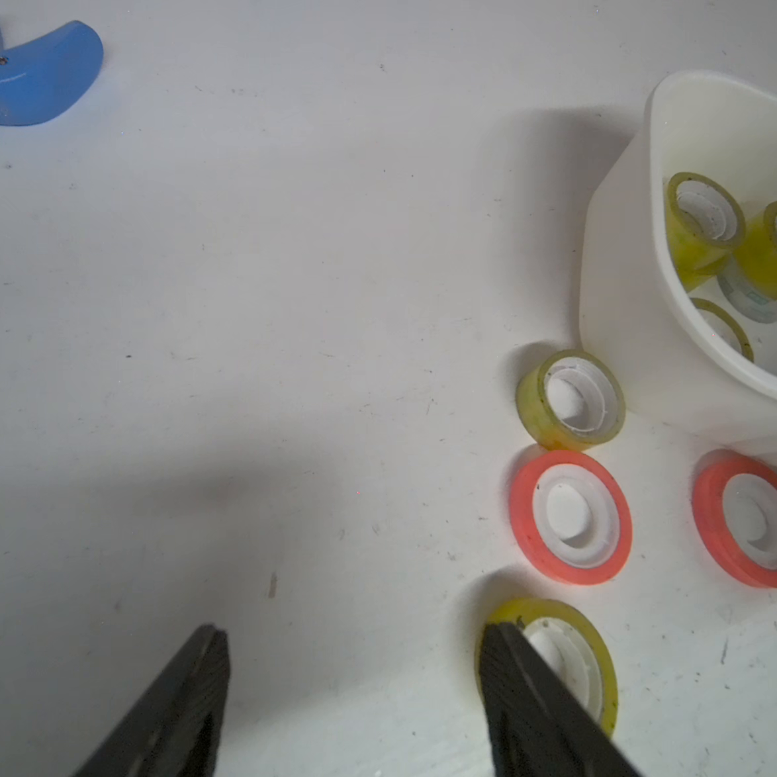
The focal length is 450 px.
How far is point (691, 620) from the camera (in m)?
0.188
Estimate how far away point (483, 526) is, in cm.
18.4
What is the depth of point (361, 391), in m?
0.195
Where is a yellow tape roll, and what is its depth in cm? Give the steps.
Position in the image: (570, 404)
Opposite edges: (529, 432), (612, 376)
Apparent size = √((612 − 529)² + (432 − 376)²) = 100 px
True size ≈ 4.6 cm
Distance = focal length × true size ÷ apparent size = 450 × 4.6 ÷ 100 = 20.7 cm
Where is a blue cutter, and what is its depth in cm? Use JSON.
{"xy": [14, 87], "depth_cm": 19.2}
